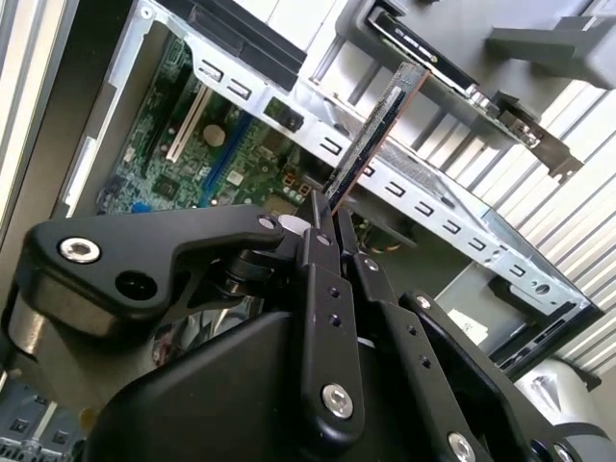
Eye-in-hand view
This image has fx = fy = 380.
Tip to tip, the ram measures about 6 cm.
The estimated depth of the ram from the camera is 14 cm.
